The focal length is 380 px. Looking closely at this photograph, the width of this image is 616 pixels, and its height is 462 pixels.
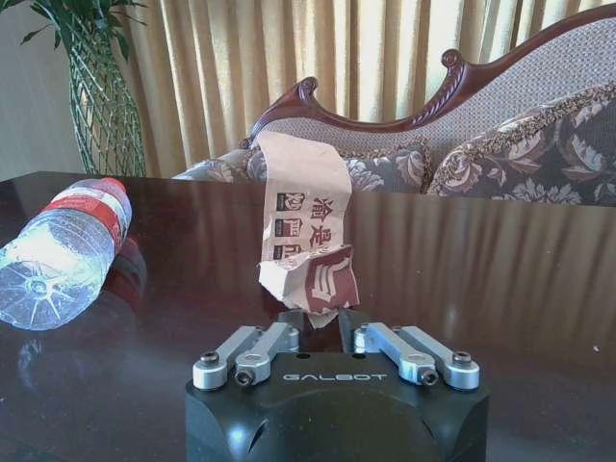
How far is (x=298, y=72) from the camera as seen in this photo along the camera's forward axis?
2.111 meters

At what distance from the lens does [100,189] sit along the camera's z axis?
0.314 meters

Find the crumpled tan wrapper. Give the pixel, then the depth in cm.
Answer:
[306, 240], 27.3 cm

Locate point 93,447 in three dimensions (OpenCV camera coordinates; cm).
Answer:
(-9.2, 9.3, 16.3)

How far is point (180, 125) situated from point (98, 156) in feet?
2.227

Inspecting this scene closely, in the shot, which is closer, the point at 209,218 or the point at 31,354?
the point at 31,354

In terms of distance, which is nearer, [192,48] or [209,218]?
[209,218]

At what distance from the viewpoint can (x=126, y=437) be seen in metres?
0.167

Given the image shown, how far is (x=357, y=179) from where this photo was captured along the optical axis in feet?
4.452

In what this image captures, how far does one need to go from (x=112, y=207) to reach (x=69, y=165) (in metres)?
2.684

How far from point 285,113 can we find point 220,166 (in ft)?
1.277

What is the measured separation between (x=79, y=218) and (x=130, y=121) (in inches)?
72.41

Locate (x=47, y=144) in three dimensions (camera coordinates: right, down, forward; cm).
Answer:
(-163.4, -56.5, 238.0)

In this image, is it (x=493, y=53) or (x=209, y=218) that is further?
(x=493, y=53)

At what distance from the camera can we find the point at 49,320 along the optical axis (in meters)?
0.225

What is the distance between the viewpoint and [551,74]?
4.079ft

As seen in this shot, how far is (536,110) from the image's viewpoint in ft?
3.828

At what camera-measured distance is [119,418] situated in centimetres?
17.6
